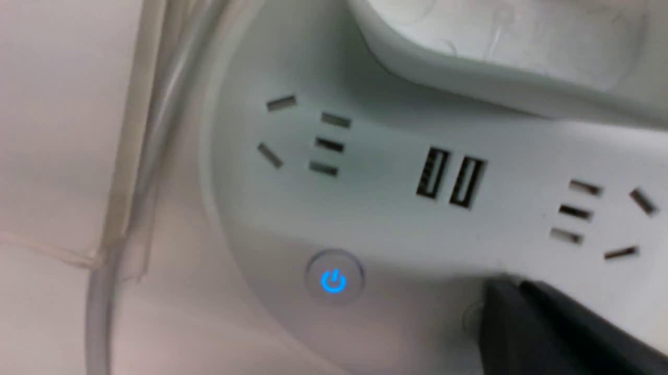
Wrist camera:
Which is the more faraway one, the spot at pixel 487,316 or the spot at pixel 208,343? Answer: the spot at pixel 208,343
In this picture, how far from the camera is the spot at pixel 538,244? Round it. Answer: 12 centimeters
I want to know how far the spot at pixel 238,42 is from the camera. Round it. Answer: 12 centimeters
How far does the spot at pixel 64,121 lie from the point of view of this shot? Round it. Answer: 12 centimeters
